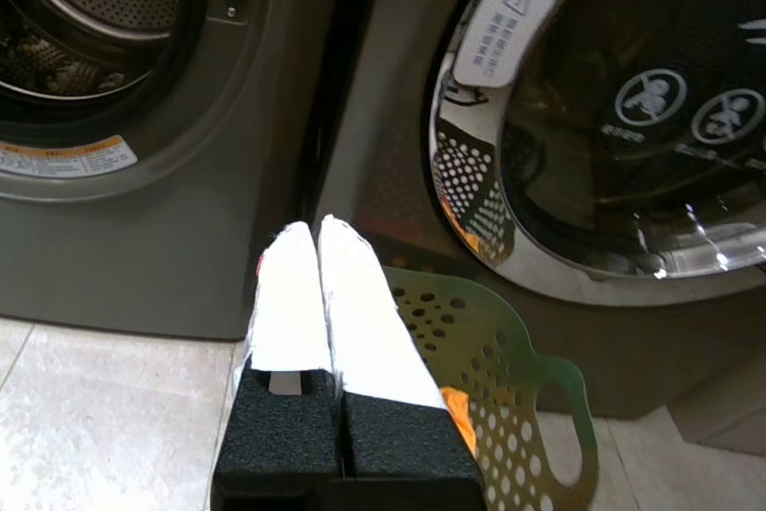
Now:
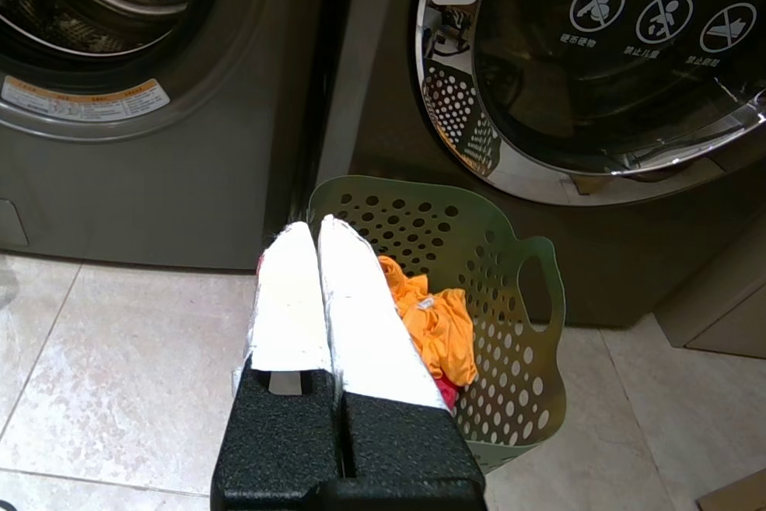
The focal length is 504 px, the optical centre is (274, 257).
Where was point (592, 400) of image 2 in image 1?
[600, 507]
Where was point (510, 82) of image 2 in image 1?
[537, 171]
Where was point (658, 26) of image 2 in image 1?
[718, 125]
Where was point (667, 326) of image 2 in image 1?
[682, 420]
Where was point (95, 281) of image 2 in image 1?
[48, 346]
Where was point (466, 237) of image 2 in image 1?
[472, 334]
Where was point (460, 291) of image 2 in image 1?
[463, 395]
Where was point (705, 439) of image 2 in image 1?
out of view
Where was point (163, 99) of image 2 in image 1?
[130, 158]
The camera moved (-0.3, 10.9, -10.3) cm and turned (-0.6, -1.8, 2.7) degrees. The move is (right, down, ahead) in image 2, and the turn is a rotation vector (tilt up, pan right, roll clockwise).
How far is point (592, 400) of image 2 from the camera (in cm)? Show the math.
In image 1: (600, 507)
Lens distortion: small
Corrected for the turn = (600, 507) rotated by (0.6, 1.8, -2.7) degrees = (633, 490)
Shift in y = 490 - 400 = 90 px
Pixels from centre = 490 - 257 = 233 px
Depth = (focal length * move down - pixels from centre * move ahead) / shift = (504 * 10.9 - 233 * (-10.3)) / 90 = (5493.6 - (-2399.9)) / 90 = 7893.5 / 90 = 87.7 cm
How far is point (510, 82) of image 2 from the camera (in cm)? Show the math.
In image 1: (537, 171)
Lens distortion: small
Corrected for the turn = (537, 171) rotated by (0.6, 1.8, -2.7) degrees = (553, 151)
Shift in y = 151 - 82 = 69 px
Pixels from centre = 151 - 257 = -106 px
Depth = (focal length * move down - pixels from centre * move ahead) / shift = (504 * 10.9 - (-106) * (-10.3)) / 69 = (5493.6 - 1091.8) / 69 = 4401.8 / 69 = 63.8 cm
